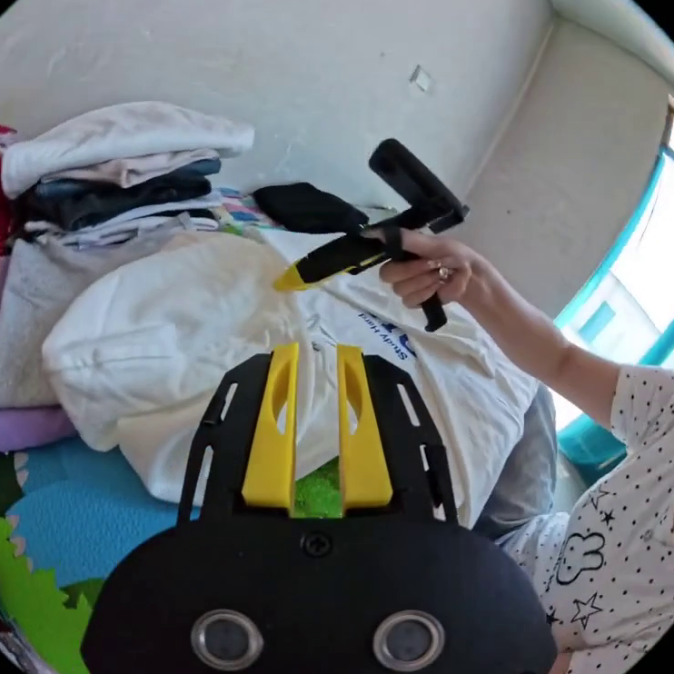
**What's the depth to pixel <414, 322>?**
497 mm

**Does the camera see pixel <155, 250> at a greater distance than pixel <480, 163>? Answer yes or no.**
No

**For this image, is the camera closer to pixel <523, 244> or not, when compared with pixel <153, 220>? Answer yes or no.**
No

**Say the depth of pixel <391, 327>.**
483 mm

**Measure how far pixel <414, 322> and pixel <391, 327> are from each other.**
53 mm

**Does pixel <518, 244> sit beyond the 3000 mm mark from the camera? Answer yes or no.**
No

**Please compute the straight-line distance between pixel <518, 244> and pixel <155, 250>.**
2076 mm

